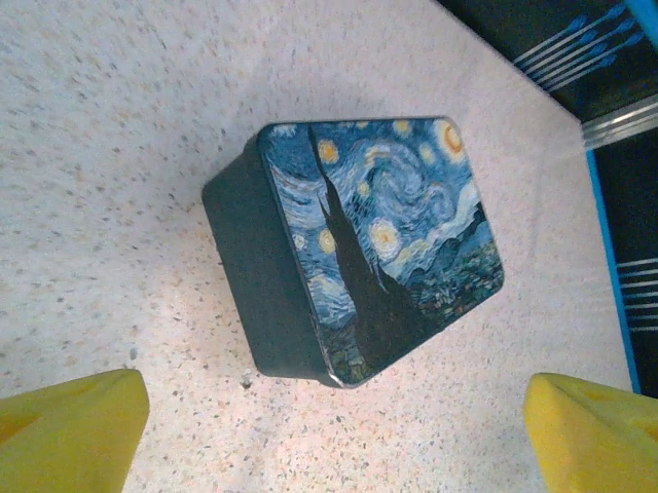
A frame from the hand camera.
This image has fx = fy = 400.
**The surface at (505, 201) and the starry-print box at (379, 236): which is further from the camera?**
the surface at (505, 201)

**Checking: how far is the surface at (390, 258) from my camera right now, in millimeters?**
That's 215 millimeters.

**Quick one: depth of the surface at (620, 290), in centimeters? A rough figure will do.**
Approximately 70 centimeters.

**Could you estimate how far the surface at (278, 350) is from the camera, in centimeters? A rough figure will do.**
Estimated at 21 centimeters.

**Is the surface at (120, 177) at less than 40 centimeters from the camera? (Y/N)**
Y.

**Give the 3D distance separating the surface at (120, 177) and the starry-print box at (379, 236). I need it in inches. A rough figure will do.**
approx 6 inches

